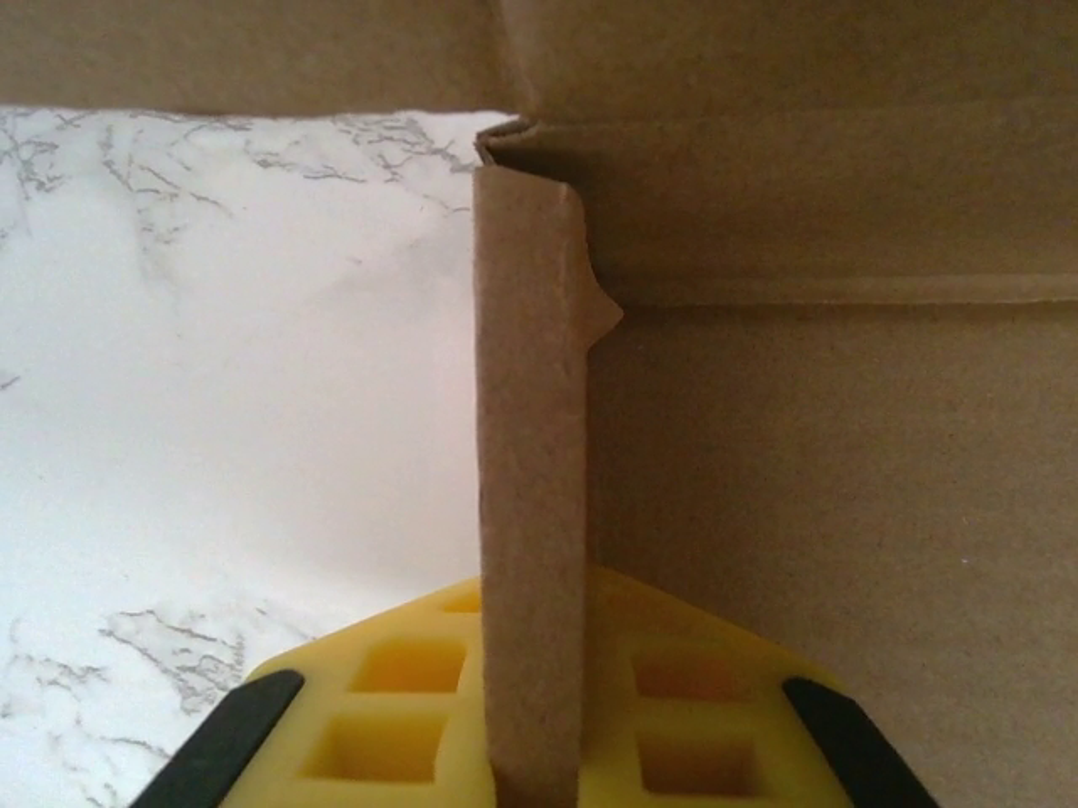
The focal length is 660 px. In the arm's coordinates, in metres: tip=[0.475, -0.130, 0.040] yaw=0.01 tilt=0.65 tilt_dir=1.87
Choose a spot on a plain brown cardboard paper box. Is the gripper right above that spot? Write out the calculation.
Plain brown cardboard paper box: pixel (817, 436)
Spot straight below the gripper: (576, 577)
Offset right in the image ≈ 0.041 m
Offset up in the image ≈ 0.025 m
Image right, in the arm's axes = (cos(yaw), sin(yaw)) = (cos(0.01), sin(0.01)) = (1.000, 0.010)
Image up, in the arm's axes = (-sin(yaw), cos(yaw)) = (-0.010, 1.000)
Move = offset right × image right + offset up × image up = 0.041 × (1.000, 0.010) + 0.025 × (-0.010, 1.000) = (0.041, 0.025) m
Target = tip + move = (0.475, -0.130) + (0.041, 0.025) = (0.516, -0.105) m
Distance to move = √(0.041² + 0.025²) = 0.048 m
Lined up (within 0.02 m)? 0.048 ≥ 0.02, so no
